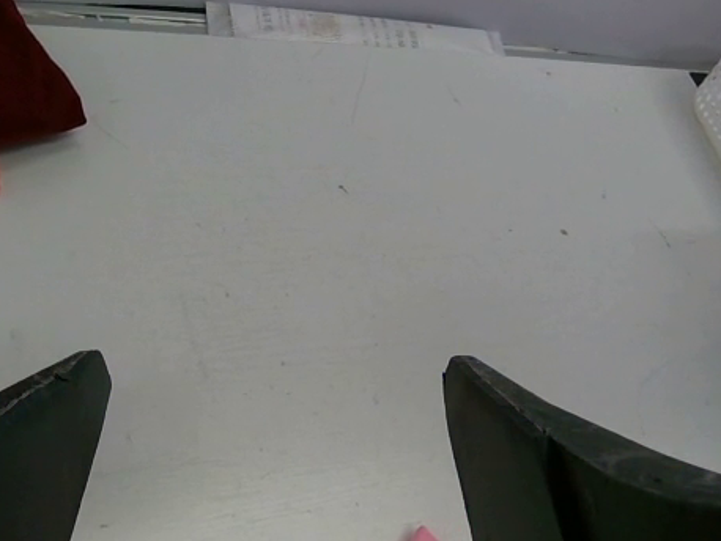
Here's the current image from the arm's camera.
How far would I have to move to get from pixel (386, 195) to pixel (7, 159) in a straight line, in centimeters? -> 29.4 cm.
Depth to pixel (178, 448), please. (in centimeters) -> 36.8 cm.
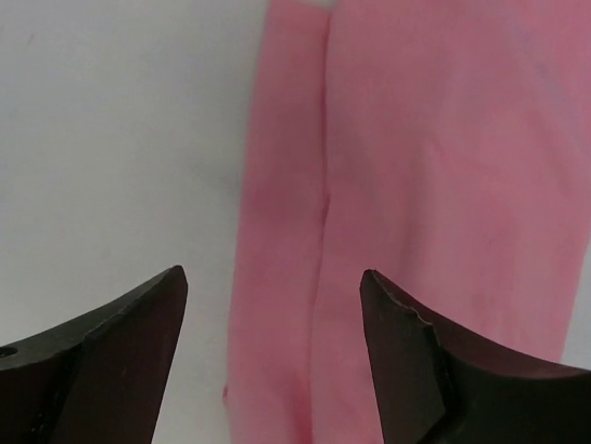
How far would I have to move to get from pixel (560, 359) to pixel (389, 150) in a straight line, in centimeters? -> 15.8 cm.
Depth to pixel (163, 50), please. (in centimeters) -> 23.3 cm.
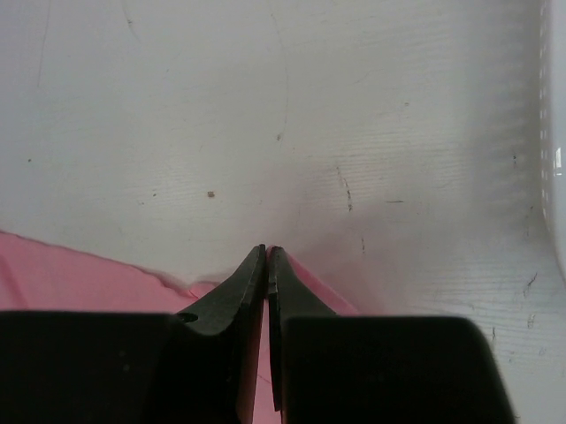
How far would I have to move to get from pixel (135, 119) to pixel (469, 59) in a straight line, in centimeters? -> 25.9 cm.
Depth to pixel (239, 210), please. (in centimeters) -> 27.7 cm.
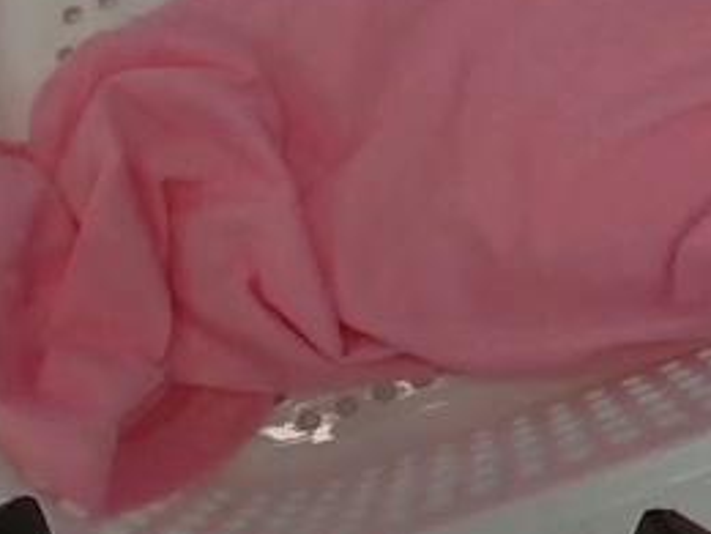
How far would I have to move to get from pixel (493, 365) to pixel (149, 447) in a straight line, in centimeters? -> 9.5 cm.
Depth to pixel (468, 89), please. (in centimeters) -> 31.5 cm.
